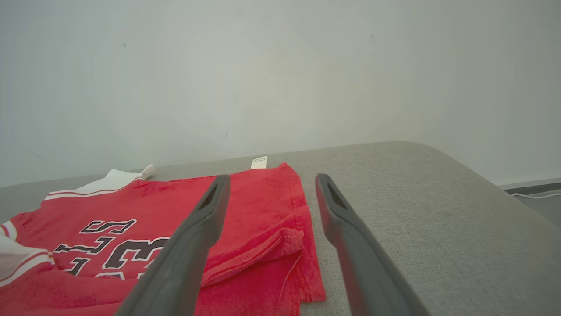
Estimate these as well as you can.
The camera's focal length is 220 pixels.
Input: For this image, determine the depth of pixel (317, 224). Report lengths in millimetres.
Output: 244 millimetres
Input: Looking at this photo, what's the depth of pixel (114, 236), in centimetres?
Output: 24.6 centimetres
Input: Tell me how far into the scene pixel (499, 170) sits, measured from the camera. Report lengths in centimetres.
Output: 63.5 centimetres
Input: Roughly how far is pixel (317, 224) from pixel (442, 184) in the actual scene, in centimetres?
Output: 19.4 centimetres
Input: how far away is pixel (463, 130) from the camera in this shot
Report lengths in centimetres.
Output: 57.0 centimetres
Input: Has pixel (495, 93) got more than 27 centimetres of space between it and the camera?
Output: yep
